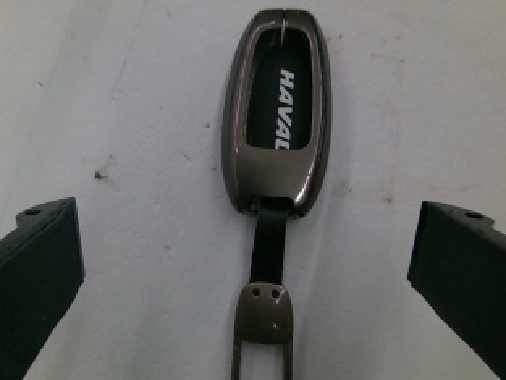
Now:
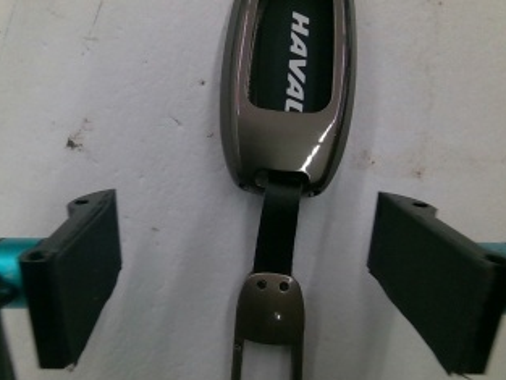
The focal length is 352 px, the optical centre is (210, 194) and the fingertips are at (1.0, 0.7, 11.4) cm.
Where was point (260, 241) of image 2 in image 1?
[254, 256]
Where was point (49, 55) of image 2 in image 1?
[82, 104]
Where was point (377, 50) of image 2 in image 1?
[352, 99]
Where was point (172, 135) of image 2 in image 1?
[182, 168]
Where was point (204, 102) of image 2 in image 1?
[209, 141]
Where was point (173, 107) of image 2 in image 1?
[183, 146]
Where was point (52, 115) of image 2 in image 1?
[83, 152]
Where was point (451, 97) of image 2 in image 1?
[414, 137]
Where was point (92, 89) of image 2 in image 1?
[117, 131]
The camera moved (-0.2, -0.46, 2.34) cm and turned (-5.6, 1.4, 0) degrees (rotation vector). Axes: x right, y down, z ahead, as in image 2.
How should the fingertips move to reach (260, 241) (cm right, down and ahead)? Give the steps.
Match in image 1: (254, 256)
Lens distortion: small
Corrected for the turn = (254, 256) rotated by (5.6, -1.4, 0) degrees = (245, 221)
Shift in y = 221 - 241 = -20 px
Pixels from centre = 221 - 194 = 27 px
Depth = (focal length × move down - pixels from centre × move ahead) / shift = (352 × (-0.46) - 27 × 2.34) / (-20) = (-161.92 - 63.18) / (-20) = -225.1 / (-20) = 11.3 cm
Right of the camera = (x - centre x) × depth / focal length = (260 - 210) × 11.3 / 352 = 1.6 cm
Down from the camera = (y - centre y) × depth / focal length = (241 - 194) × 11.3 / 352 = 1.5 cm
From the fingertips = (right, down, depth) - fingertips = (1.6, 1.5, 11.3) - (1.0, 0.7, 11.4) = (0.6, 0.8, -0.1) cm
Would the fingertips close on that exact spot? yes
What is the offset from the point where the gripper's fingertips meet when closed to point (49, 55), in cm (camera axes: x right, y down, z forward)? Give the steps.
Match in image 1: (82, 104)
Lens distortion: small
Corrected for the turn = (82, 104) rotated by (5.6, -1.4, 0) degrees = (68, 65)
Shift in x = 68 - 49 = 19 px
Pixels from centre = 68 - 210 = -142 px
Depth = (focal length × move right - pixels from centre × move ahead) / shift = (352 × (-0.2) - (-142) × 2.34) / 19 = (-70.4 - (-332.28)) / 19 = 261.88 / 19 = 13.8 cm
Right of the camera = (x - centre x) × depth / focal length = (49 - 210) × 13.8 / 352 = -6.3 cm
Down from the camera = (y - centre y) × depth / focal length = (55 - 194) × 13.8 / 352 = -5.4 cm
From the fingertips = (right, down, depth) - fingertips = (-6.3, -5.4, 13.8) - (1.0, 0.7, 11.4) = (-7.3, -6.1, 2.4) cm
Would the fingertips close on that exact spot? no
